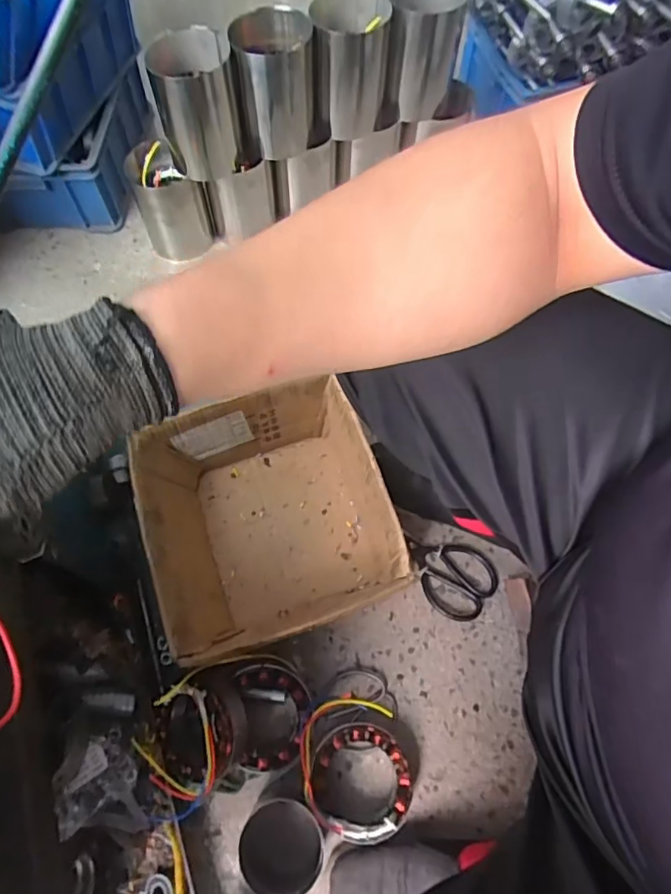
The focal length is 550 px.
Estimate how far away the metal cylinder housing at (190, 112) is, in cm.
81.9
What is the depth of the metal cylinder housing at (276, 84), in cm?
84.6
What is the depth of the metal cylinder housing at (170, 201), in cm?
96.7
